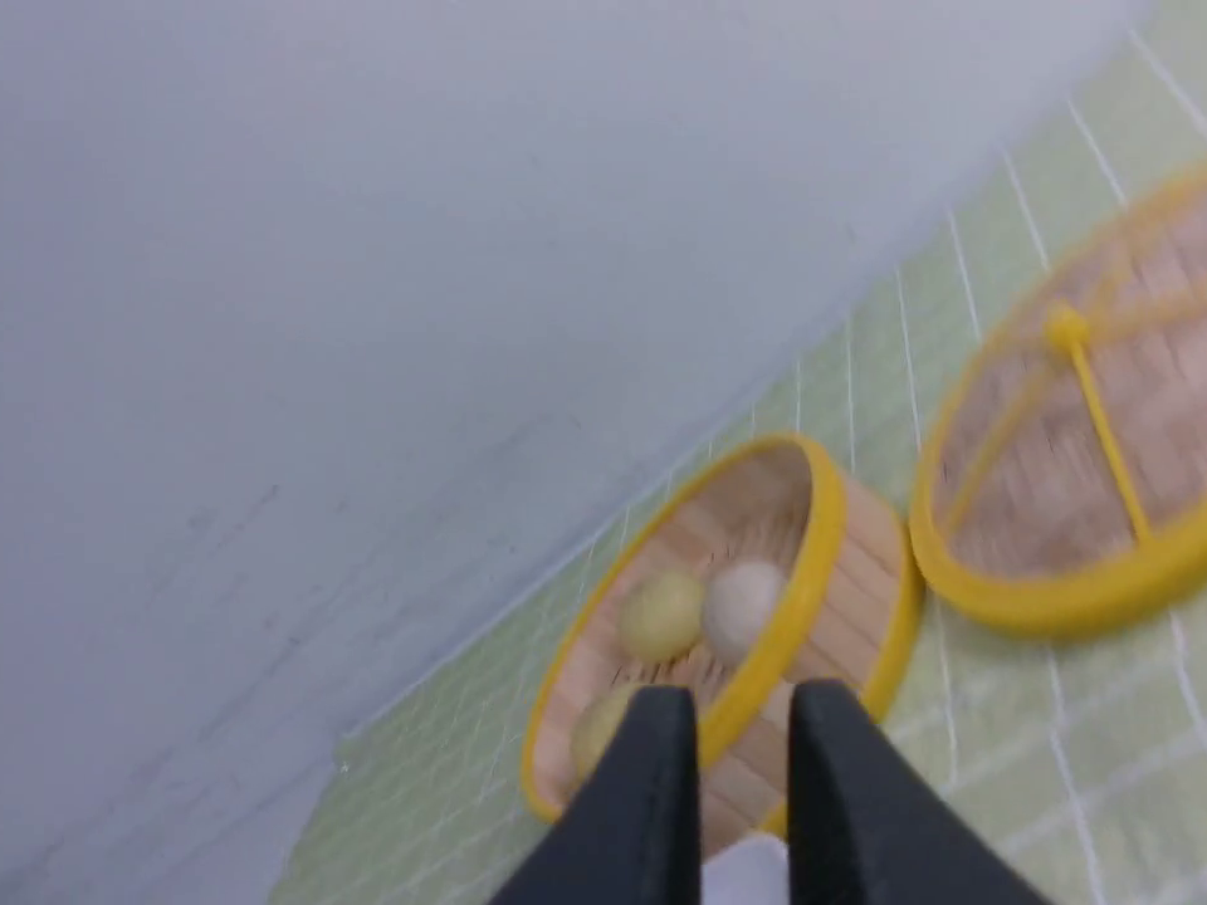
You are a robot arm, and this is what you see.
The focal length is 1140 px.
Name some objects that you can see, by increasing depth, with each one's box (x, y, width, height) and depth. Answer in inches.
- round wooden basket: [522, 435, 401, 421], 19.7 in
- beige ball: [702, 561, 85, 108], 21.0 in
- beige ball: [619, 571, 86, 94], 23.0 in

